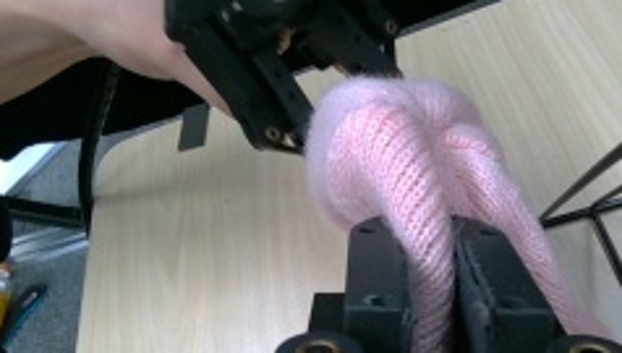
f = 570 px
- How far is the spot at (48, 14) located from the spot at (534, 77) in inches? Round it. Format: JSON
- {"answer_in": 11}
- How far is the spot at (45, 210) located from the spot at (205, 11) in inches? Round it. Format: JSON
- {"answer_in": 51}
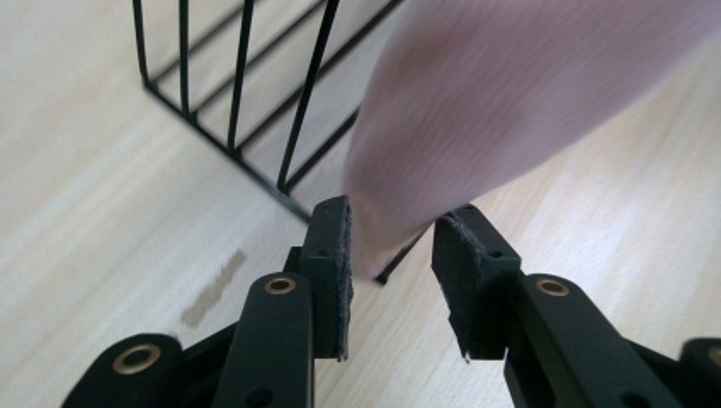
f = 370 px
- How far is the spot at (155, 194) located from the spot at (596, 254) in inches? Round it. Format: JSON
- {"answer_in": 9}
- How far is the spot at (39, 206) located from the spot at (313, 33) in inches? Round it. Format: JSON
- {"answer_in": 7}
